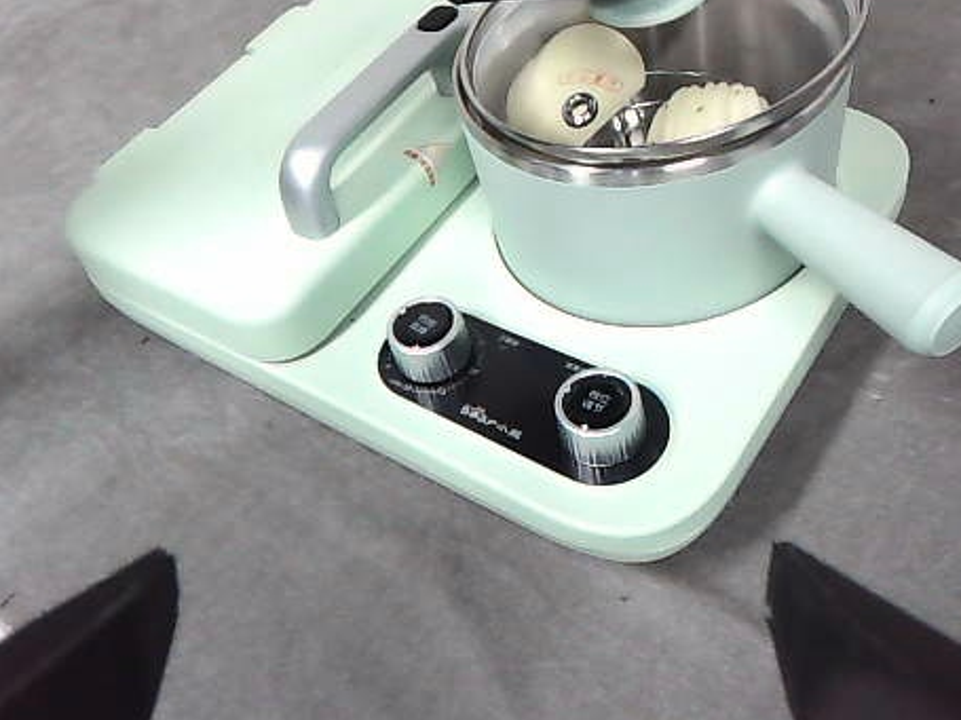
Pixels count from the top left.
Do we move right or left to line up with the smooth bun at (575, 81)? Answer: Right.
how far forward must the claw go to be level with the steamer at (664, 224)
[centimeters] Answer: 24.0 cm.
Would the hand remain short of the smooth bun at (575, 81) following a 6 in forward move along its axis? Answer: Yep.
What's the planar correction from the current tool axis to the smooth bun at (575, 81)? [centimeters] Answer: Right: 4.5 cm / up: 3.1 cm.
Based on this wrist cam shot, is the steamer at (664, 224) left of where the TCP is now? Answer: Nope.
